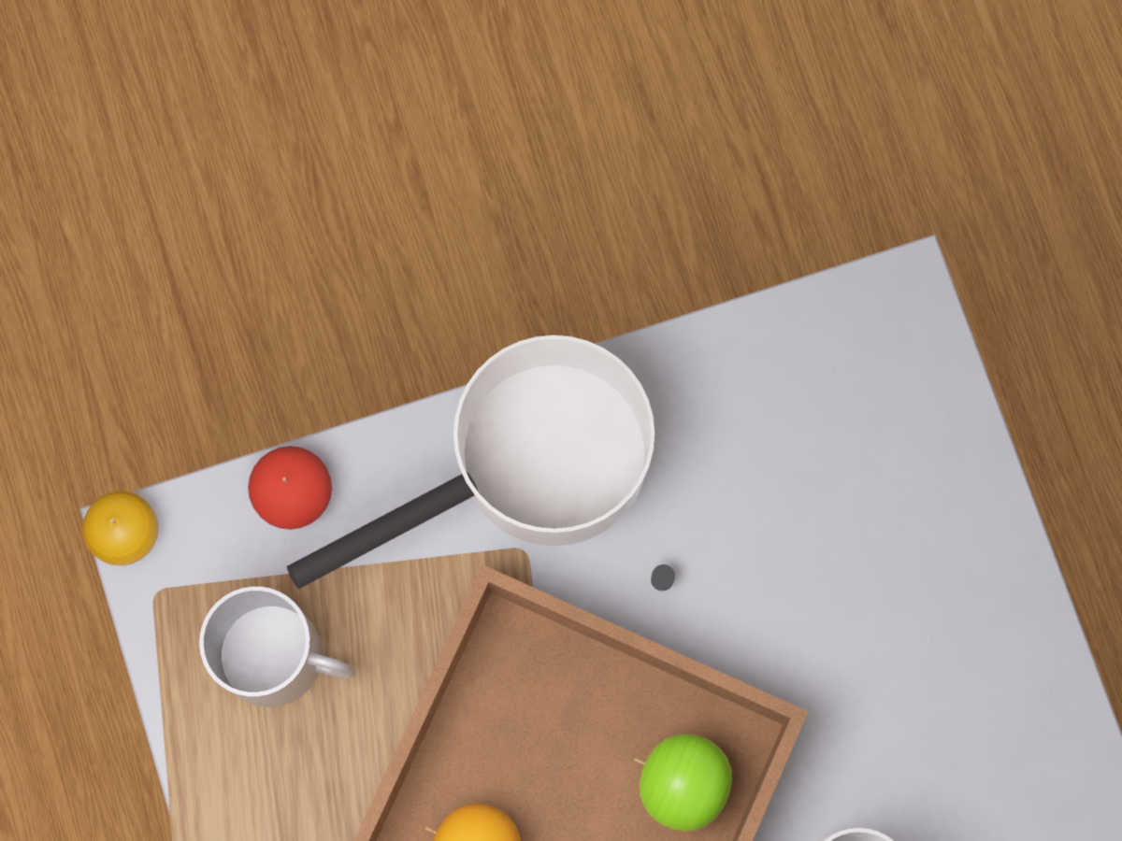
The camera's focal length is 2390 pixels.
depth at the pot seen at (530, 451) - 2.11 m
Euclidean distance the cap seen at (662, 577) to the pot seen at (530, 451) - 0.16 m
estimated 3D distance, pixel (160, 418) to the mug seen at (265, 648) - 0.88 m
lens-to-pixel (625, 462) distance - 2.11 m
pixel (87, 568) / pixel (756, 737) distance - 1.10 m
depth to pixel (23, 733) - 2.83 m
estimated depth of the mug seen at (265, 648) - 2.08 m
